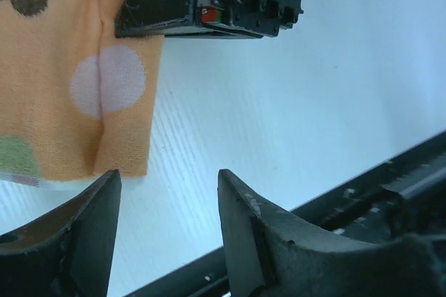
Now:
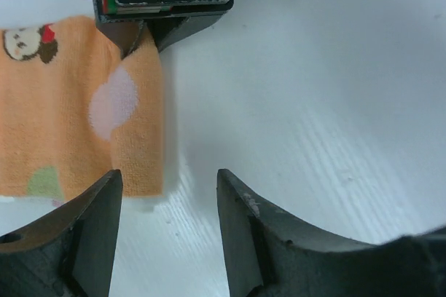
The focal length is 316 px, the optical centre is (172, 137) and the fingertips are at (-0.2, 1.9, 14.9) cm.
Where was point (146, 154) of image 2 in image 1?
[143, 137]
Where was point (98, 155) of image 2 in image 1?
[80, 131]
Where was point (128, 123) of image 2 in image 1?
[134, 106]
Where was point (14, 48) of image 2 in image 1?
out of view
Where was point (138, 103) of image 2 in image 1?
[146, 89]
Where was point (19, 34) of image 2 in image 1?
out of view
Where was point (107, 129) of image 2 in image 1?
[95, 105]
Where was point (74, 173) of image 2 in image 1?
[59, 149]
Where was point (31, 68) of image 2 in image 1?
out of view
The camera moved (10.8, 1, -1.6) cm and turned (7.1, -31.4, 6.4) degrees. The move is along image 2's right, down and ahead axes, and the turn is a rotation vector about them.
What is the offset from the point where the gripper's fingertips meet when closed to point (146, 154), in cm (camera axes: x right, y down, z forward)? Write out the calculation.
Same point in image 1: (143, 137)
Lens distortion: small
Without the rotation = (143, 137) rotated by (-7.1, 31.4, -6.4) degrees = (330, 172)
Shift in x = 330 − 146 = 184 px
Pixels from centre = 330 − 172 = 158 px
Depth = (focal length × move right − pixels from centre × move ahead) ÷ shift = (316 × 10.8 − 158 × (-1.6)) ÷ 184 = (3412.8 − (-252.8)) ÷ 184 = 3665.6 ÷ 184 = 19.9 cm
Right of the camera = (x − centre x) × depth ÷ focal length = (146 − 172) × 19.9 ÷ 316 = -1.6 cm
Down from the camera = (y − centre y) × depth ÷ focal length = (154 − 137) × 19.9 ÷ 316 = 1.1 cm
Offset = (right, down, depth) − fingertips = (-1.6, 1.1, 19.9) − (-0.2, 1.9, 14.9) = (-1.4, -0.8, 5.0) cm
Between the fingers? no
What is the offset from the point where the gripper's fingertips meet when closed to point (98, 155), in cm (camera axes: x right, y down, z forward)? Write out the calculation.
Same point in image 1: (80, 131)
Lens distortion: small
Without the rotation = (80, 131) rotated by (-7.1, 31.4, -6.4) degrees = (260, 172)
Shift in x = 260 − 98 = 162 px
Pixels from centre = 260 − 172 = 88 px
Depth = (focal length × move right − pixels from centre × move ahead) ÷ shift = (316 × 10.8 − 88 × (-1.6)) ÷ 162 = (3412.8 − (-140.8)) ÷ 162 = 3553.6 ÷ 162 = 21.9 cm
Right of the camera = (x − centre x) × depth ÷ focal length = (98 − 172) × 21.9 ÷ 316 = -5.1 cm
Down from the camera = (y − centre y) × depth ÷ focal length = (155 − 137) × 21.9 ÷ 316 = 1.2 cm
Offset = (right, down, depth) − fingertips = (-5.1, 1.2, 21.9) − (-0.2, 1.9, 14.9) = (-4.9, -0.7, 7.0) cm
Between the fingers? no
